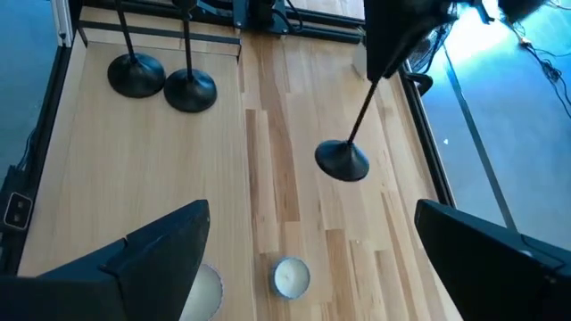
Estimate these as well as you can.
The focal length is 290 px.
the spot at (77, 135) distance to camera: 33 cm.
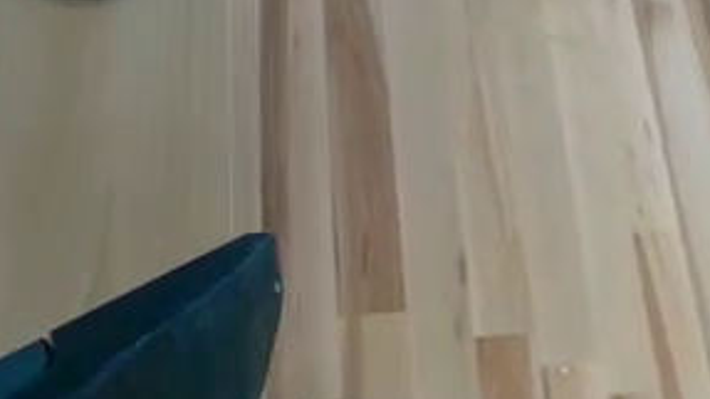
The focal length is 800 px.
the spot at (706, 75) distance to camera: 64 cm.
